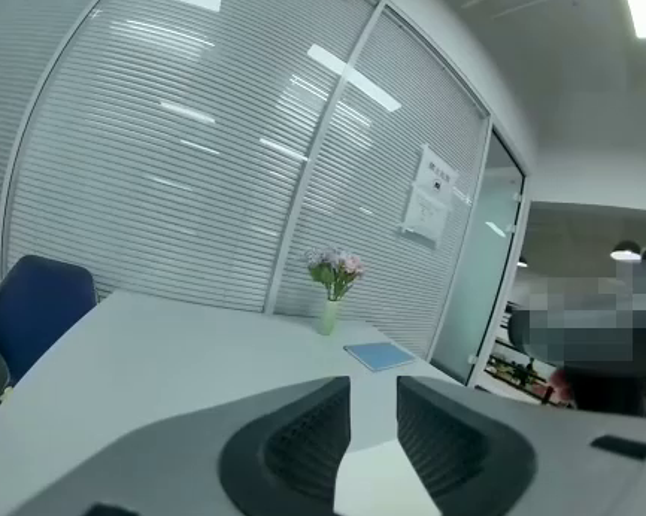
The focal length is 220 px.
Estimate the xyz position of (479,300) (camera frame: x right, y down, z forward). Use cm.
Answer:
(138.3, 38.6, 165.7)

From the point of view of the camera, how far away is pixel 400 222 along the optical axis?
1050 mm

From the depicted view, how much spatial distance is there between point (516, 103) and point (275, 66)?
2.125 m

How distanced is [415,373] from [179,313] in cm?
74.0

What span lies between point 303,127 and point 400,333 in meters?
1.121

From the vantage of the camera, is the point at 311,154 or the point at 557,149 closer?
the point at 311,154

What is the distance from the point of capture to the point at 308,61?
29.59 inches

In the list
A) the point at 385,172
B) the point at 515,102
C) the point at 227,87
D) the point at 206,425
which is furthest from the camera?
the point at 515,102

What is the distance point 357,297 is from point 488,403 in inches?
38.27

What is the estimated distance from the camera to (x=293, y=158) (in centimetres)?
81.5

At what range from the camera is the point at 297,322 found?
2.754 ft

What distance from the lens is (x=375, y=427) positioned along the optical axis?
351 millimetres

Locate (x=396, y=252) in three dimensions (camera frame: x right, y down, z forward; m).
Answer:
(0.361, -0.027, 1.066)

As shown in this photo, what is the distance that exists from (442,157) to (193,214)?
48.71 inches

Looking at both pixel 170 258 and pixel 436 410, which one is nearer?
pixel 436 410

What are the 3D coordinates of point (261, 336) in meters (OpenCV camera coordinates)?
(-0.187, 0.231, 0.656)

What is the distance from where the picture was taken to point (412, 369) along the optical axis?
2.036ft

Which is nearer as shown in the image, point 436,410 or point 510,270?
point 436,410

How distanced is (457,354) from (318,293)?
5.700 feet

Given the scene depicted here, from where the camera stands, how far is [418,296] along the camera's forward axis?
1.177m

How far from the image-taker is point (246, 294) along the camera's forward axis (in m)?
0.833

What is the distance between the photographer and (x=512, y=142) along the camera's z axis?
4.387 feet

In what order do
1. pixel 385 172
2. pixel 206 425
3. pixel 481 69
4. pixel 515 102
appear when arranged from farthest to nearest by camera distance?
pixel 515 102 → pixel 481 69 → pixel 385 172 → pixel 206 425
